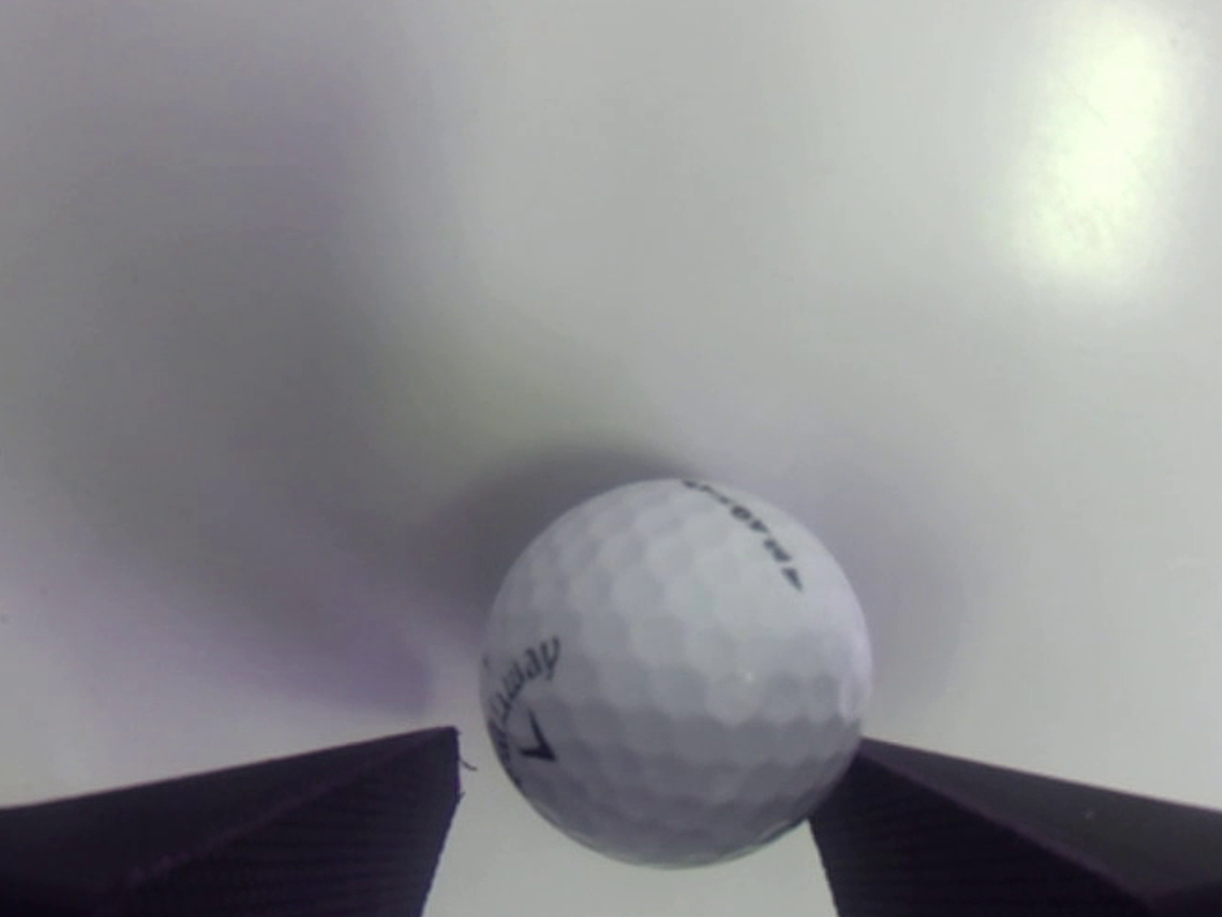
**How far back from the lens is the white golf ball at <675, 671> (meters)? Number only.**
0.095

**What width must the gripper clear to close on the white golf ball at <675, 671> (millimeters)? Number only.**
48

